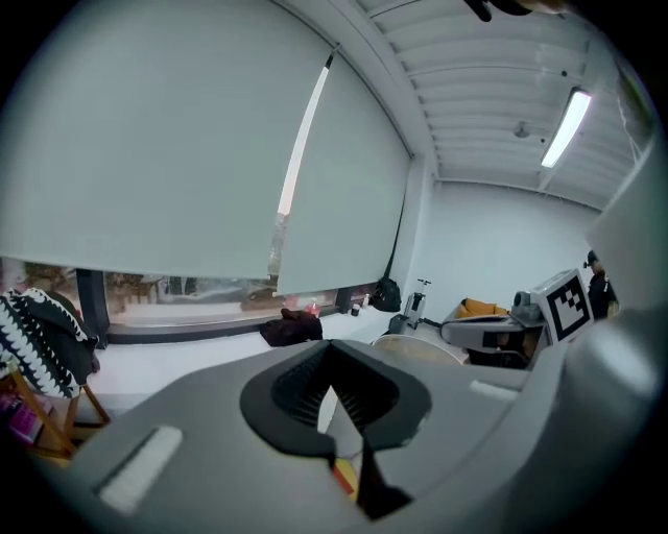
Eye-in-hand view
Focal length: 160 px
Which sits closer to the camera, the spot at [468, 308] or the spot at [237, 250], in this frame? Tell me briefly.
That would be the spot at [237, 250].
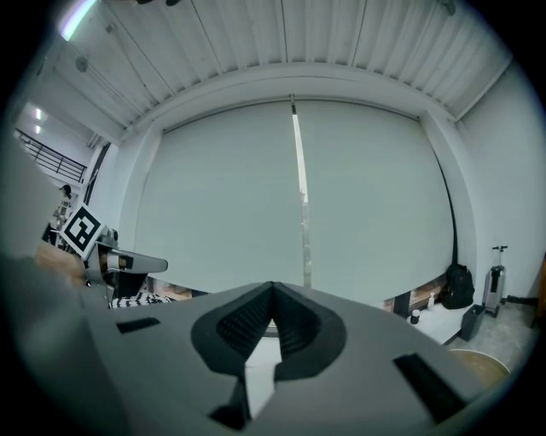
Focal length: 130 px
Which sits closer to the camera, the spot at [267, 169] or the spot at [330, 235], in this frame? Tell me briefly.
That would be the spot at [330, 235].
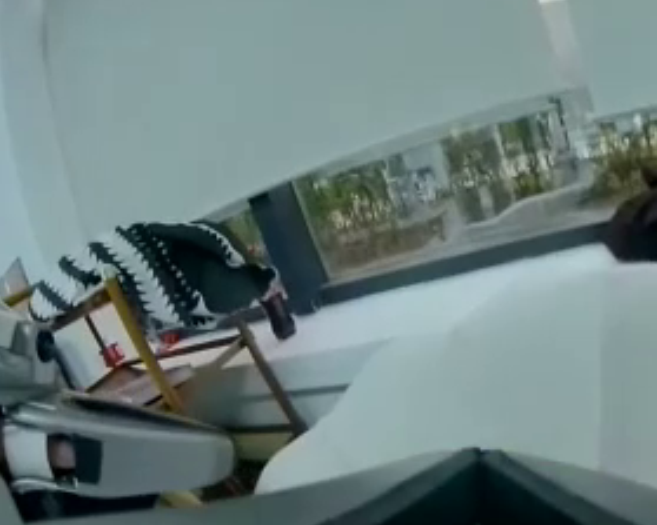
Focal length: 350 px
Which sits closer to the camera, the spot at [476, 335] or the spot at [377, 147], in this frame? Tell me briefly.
That would be the spot at [476, 335].
